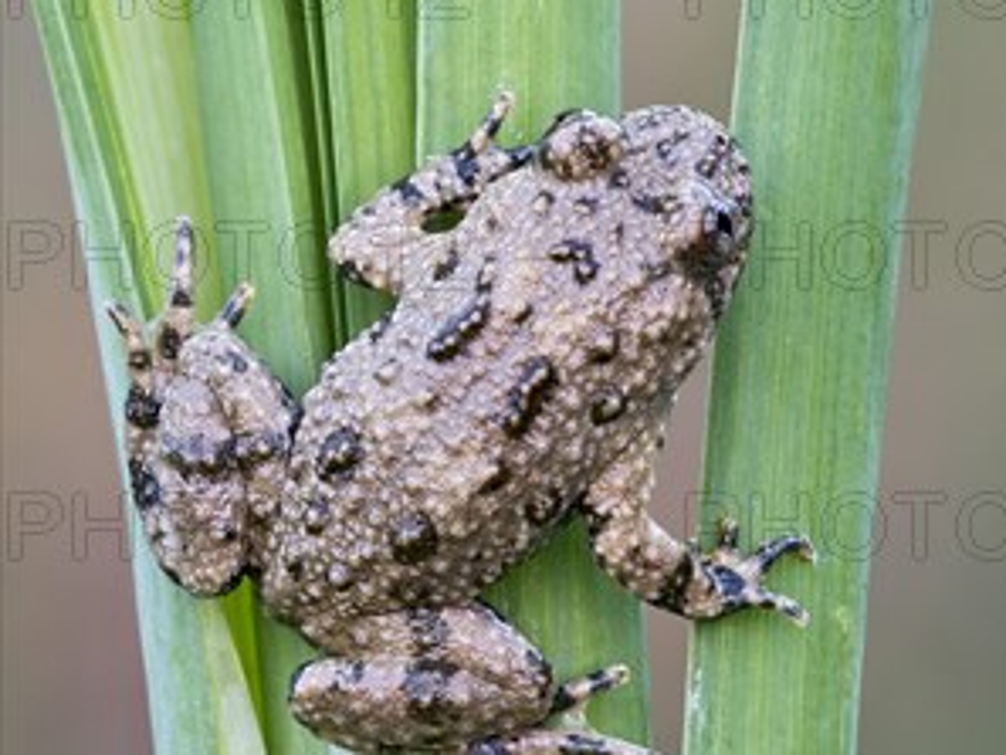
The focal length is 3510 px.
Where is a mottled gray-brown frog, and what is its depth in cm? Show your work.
Pixel: (462, 435)
Opposite edges: (292, 705), (672, 110)
Apparent span = sqrt((672 - 292)^2 + (705 - 110)^2) = 706 px
Actual span ≈ 4.4 cm
Depth = focal length * actual span / apparent span = 3510 * 4.4 / 706 = 21.9 cm
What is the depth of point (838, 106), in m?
0.186
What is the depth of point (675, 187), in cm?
22.7
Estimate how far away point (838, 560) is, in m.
0.188
